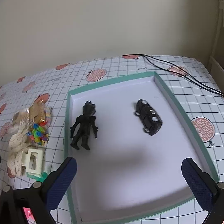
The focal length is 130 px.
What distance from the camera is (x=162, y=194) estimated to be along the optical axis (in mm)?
154

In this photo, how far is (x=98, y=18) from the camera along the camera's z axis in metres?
0.384

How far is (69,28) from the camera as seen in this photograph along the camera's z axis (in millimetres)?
417

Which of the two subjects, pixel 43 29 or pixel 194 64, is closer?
pixel 194 64

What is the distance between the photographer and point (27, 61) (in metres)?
0.525

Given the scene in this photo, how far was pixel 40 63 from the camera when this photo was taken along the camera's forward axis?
1.740ft

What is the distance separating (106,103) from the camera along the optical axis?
0.297 metres

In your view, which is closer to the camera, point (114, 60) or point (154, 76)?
point (154, 76)

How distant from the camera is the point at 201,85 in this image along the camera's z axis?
0.959 feet

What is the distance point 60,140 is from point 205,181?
26.5 cm

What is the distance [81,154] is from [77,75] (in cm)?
28.7

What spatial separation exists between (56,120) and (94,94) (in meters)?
0.117

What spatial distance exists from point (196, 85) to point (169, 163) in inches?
9.67

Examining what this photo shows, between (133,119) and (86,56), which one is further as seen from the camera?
(86,56)

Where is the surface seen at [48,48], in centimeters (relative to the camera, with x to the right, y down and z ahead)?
(-30.1, -29.3, 47.9)

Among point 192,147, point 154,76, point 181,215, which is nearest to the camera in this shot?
point 181,215

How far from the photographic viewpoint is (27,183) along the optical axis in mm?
201

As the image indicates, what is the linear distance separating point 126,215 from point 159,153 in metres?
0.121

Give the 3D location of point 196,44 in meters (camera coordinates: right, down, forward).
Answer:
(0.335, -0.292, 0.385)

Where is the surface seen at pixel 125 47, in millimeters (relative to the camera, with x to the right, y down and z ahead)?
(47, -260, 464)

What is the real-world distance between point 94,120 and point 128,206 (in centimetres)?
16.6

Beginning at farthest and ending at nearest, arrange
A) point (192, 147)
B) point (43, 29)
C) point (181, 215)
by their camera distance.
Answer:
point (43, 29) > point (192, 147) > point (181, 215)

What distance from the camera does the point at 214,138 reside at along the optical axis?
7.53 inches
